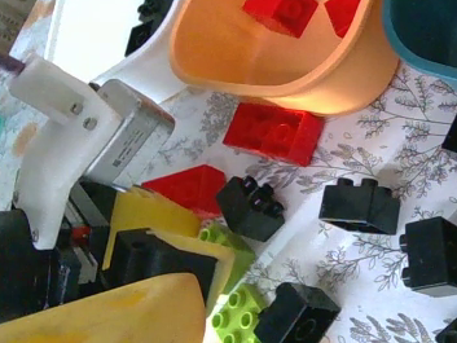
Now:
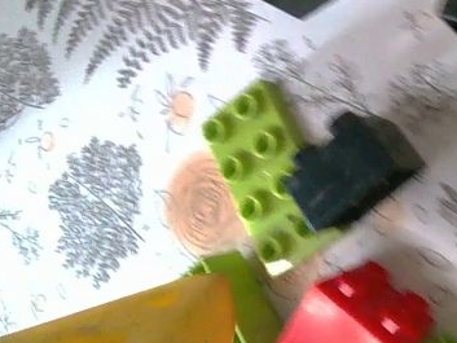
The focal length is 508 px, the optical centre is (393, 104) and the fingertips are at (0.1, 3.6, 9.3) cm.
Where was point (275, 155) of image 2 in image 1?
[252, 324]
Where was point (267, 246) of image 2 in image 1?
out of view
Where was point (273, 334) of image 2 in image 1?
out of view
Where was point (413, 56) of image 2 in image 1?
[326, 247]
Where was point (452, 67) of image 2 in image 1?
[346, 248]
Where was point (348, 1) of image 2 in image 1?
[290, 225]
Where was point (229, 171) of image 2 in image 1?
out of view
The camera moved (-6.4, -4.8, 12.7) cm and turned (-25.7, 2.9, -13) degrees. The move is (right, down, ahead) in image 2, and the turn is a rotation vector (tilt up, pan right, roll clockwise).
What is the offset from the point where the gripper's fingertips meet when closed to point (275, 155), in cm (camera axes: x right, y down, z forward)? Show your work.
In image 1: (252, 324)
Lens distortion: small
Corrected for the turn = (252, 324) rotated by (25.7, -2.9, 13) degrees = (216, 50)
Parallax in y = 50 - 155 = -105 px
Pixels from centre = 50 - 104 = -54 px
Depth = (focal length * move down - pixels from centre * move ahead) / parallax = (508 * (-4.8) - (-54) * 12.7) / (-105) = (-2438.4 - (-685.8)) / (-105) = -1752.6 / (-105) = 16.7 cm
Right of the camera = (x - centre x) * depth / focal length = (275 - 393) * 16.7 / 508 = -3.9 cm
Down from the camera = (y - centre y) * depth / focal length = (155 - 104) * 16.7 / 508 = 1.7 cm
Offset = (right, down, depth) - fingertips = (-3.9, 1.7, 16.7) - (0.1, 3.6, 9.3) = (-4.0, -1.9, 7.4) cm
Between the fingers? no
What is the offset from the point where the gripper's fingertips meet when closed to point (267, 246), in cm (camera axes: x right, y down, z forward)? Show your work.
In image 1: out of view, so can't triangulate
Estimated depth: about 17.1 cm
Right of the camera = (x - centre x) * depth / focal length = (267 - 393) * 17.1 / 508 = -4.2 cm
Down from the camera = (y - centre y) * depth / focal length = (246 - 104) * 17.1 / 508 = 4.8 cm
Offset = (right, down, depth) - fingertips = (-4.2, 4.8, 17.1) - (0.1, 3.6, 9.3) = (-4.3, 1.2, 7.8) cm
Between the fingers? no
